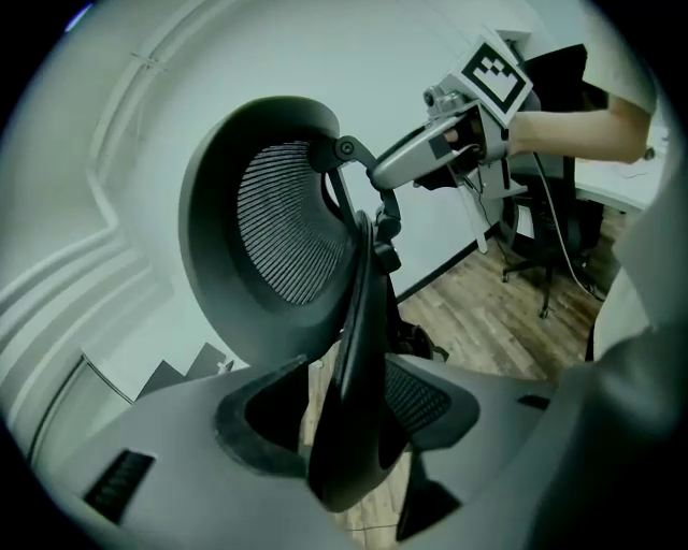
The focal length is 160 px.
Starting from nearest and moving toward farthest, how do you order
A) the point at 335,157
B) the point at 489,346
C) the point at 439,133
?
the point at 439,133 → the point at 335,157 → the point at 489,346

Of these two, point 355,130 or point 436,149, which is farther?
point 355,130

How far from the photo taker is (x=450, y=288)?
113.9 cm

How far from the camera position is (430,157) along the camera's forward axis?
11.5 cm

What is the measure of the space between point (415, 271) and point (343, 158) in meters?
1.268

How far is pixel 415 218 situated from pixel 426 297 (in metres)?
0.637

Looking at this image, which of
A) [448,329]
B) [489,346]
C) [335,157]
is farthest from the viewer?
[448,329]

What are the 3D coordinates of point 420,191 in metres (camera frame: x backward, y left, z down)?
(-1.006, -0.531, -0.576)

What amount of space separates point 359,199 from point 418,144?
0.999 m

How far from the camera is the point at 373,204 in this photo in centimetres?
104.6

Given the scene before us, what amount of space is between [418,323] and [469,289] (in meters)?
0.456

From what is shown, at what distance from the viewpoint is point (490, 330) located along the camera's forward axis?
74.5 cm

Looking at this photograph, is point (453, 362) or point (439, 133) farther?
point (453, 362)

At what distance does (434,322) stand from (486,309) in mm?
362

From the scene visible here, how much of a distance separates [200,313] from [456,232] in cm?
234.8

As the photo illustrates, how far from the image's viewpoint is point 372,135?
84.6 cm

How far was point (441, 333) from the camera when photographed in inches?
37.98

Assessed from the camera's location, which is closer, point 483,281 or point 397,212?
point 397,212

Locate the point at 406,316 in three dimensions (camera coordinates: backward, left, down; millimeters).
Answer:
(-1258, -507, 350)

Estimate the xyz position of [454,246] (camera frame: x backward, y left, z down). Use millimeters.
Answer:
(-1176, -894, -224)

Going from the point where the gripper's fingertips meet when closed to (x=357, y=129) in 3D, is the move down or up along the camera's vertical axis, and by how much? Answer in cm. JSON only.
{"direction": "up", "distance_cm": 96.9}

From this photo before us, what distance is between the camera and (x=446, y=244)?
1.168 m

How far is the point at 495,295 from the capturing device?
844mm

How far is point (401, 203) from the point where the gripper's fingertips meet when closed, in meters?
1.147

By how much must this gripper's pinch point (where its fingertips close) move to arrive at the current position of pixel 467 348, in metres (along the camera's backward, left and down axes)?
(-0.670, -0.717, 0.392)

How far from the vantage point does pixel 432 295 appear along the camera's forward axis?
1216 mm
